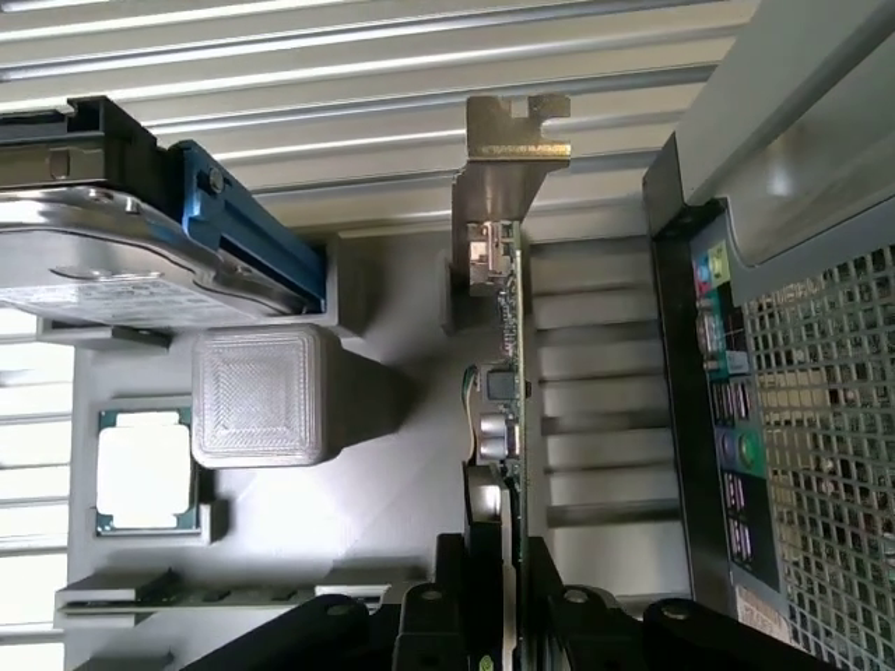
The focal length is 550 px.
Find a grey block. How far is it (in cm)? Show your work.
Position in the image: (259, 394)
Opposite edges: (300, 324), (303, 465)
Size in the image = sqrt((303 - 300)^2 + (465 - 324)^2) = 141 px
Physical size: about 2.8 cm
Distance = focal length * physical size / size in the image = 550 * 2.8 / 141 = 10.9 cm
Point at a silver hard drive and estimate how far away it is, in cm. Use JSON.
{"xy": [112, 266], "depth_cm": 14.4}
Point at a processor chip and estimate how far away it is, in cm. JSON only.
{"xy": [141, 467], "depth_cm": 23.9}
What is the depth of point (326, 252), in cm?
22.2
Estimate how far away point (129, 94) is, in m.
0.28
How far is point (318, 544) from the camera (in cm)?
24.5
